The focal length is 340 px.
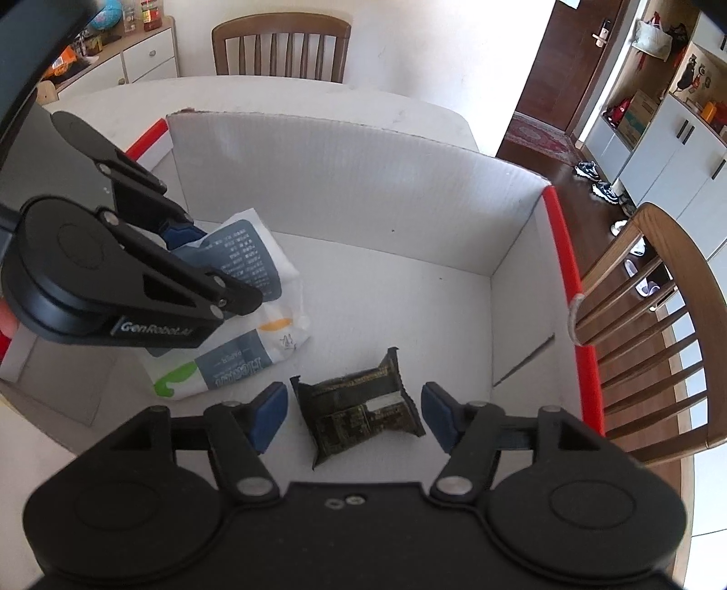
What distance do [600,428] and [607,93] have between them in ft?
9.538

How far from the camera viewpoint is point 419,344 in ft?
0.769

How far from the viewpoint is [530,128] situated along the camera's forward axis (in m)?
2.096

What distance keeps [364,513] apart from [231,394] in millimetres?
169

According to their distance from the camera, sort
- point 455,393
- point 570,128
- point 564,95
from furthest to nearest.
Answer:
point 570,128
point 564,95
point 455,393

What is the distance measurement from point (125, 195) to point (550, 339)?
0.728 feet

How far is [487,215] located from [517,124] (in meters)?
2.572

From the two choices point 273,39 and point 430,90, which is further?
point 430,90

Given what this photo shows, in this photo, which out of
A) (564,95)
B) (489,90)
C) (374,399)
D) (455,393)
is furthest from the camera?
(564,95)

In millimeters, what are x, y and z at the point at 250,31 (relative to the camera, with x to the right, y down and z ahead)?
(-332, -883, 756)

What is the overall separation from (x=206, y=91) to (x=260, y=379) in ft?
1.609

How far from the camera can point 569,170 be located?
6.209ft

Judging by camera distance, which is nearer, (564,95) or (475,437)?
(475,437)

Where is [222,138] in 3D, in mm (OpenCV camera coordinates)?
(-93, -120, 201)

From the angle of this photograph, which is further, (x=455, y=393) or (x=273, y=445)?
(x=455, y=393)

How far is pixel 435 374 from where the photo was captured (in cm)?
22.4

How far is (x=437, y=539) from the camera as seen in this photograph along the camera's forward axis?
0.144 feet

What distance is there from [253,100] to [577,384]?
1.662 ft

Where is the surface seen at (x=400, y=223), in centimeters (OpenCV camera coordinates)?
(3.3, -6.6, 24.6)

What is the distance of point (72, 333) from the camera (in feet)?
0.228

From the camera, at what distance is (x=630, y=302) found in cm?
125.6

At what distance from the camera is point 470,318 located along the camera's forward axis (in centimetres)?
24.9

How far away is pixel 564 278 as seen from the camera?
6.00 inches
